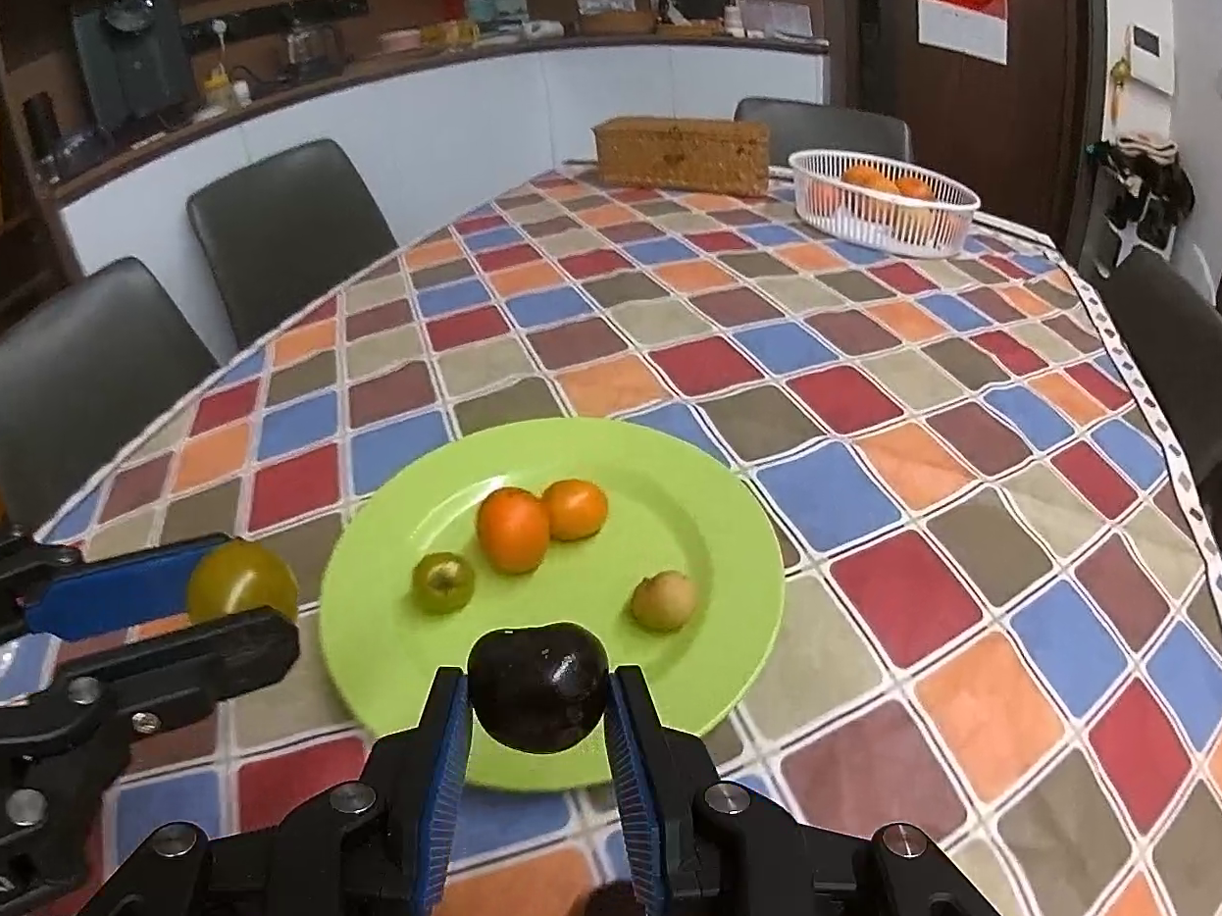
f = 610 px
measured distance the small tan fruit at x=662, y=604 to the white basket at x=891, y=223 = 63.5 centimeters
gripper opening for the green tomato at x=443, y=578 = 2.9 centimeters
estimated width of the small tan fruit at x=662, y=604 = 2.9 centimeters
further back: the wicker box at x=722, y=157 or the green tomato at x=443, y=578 = the wicker box
